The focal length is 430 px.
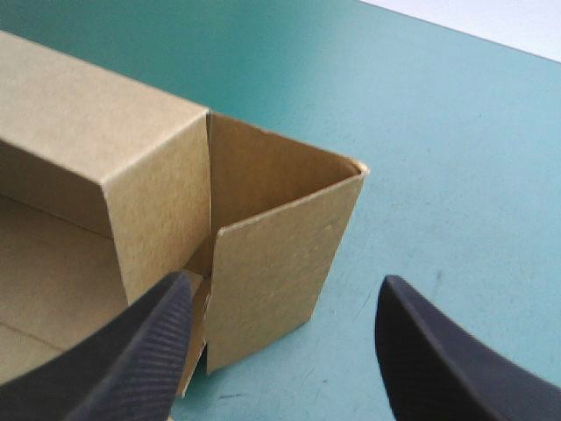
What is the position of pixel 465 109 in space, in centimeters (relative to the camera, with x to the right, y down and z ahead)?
(22.2, -9.7, 52.2)

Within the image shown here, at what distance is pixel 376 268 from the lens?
0.410 metres

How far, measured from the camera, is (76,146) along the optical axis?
222mm

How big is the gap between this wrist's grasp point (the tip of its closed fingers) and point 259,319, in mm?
206

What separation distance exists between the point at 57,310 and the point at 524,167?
48.9 centimetres

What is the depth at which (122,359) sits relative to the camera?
0.251 feet

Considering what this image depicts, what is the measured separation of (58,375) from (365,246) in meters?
0.370

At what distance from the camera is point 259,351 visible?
0.364 m

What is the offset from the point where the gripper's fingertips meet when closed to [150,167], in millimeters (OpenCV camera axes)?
(-71, -44, 112)

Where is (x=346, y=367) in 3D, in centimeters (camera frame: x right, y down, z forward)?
(5.6, 14.8, 36.3)

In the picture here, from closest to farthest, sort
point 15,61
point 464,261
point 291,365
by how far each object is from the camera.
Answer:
point 15,61
point 291,365
point 464,261

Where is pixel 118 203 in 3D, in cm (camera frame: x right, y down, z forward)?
(-8.3, 0.7, 22.5)

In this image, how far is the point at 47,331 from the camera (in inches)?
14.13

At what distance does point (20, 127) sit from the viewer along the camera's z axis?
0.745 ft

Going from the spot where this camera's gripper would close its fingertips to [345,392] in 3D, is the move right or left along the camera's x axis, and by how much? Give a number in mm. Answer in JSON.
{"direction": "right", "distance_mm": 52}

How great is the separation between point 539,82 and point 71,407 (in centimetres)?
63.5

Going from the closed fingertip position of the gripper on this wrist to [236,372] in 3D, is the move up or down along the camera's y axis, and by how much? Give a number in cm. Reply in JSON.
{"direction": "down", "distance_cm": 11.6}

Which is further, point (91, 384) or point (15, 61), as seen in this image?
point (15, 61)

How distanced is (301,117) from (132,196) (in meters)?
0.297

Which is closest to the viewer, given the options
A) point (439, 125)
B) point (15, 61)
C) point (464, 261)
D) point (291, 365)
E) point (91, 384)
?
point (91, 384)

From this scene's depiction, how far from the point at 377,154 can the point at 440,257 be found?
128 mm

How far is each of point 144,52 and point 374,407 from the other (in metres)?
0.456

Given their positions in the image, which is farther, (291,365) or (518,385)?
(291,365)

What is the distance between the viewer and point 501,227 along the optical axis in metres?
0.443

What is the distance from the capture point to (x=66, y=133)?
227 millimetres

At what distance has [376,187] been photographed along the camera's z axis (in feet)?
1.496

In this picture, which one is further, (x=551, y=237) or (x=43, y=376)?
(x=551, y=237)
